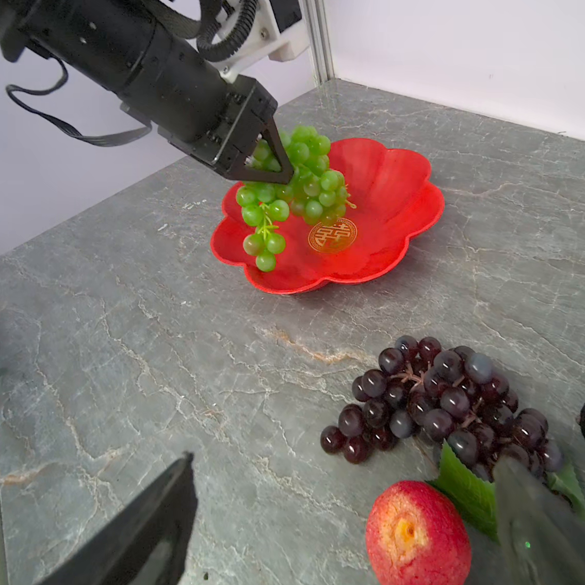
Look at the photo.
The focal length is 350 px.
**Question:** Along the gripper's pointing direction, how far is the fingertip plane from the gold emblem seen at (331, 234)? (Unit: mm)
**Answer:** Approx. 336 mm.

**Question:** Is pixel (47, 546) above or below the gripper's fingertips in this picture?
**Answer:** Pixel (47, 546) appears below the gripper's fingertips in the picture.

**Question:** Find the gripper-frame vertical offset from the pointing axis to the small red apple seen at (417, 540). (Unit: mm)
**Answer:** Jog 104 mm down.

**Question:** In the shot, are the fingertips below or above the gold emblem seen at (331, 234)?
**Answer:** The fingertips appear below the gold emblem seen at (331, 234) in the shot.

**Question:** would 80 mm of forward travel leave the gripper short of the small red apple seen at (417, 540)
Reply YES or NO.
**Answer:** NO

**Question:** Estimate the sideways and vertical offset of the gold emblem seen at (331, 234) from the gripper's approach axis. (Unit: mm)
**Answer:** Move the gripper 8 mm to the left and 56 mm down.

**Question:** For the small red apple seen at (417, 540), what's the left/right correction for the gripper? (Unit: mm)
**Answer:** 40 mm to the right or so.

